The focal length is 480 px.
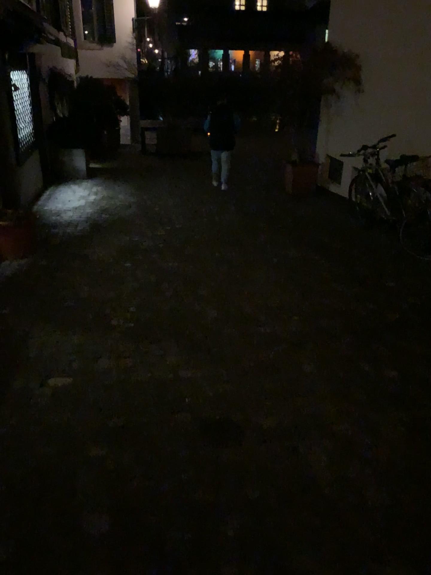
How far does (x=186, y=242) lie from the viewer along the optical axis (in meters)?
4.99

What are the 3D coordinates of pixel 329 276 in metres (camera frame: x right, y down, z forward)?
(1.01, -0.04, 4.20)

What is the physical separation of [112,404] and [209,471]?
626 millimetres

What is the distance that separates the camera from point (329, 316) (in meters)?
3.35

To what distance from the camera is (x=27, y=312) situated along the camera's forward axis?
325 cm

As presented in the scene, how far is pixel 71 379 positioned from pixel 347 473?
55.3 inches

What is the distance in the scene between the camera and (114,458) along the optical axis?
6.23ft

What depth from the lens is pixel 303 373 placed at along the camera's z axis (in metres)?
2.59

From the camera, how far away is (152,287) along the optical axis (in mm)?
3738

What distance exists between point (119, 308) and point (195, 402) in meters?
1.27

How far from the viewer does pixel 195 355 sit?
2.75 meters

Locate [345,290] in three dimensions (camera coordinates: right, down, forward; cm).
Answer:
(107, 7, 389)

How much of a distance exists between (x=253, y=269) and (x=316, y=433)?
231 centimetres

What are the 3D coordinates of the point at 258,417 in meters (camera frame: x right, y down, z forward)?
(0.20, 0.63, 2.19)

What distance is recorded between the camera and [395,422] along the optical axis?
7.15 feet

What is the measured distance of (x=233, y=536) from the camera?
5.16ft

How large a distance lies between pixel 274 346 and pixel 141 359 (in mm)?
800
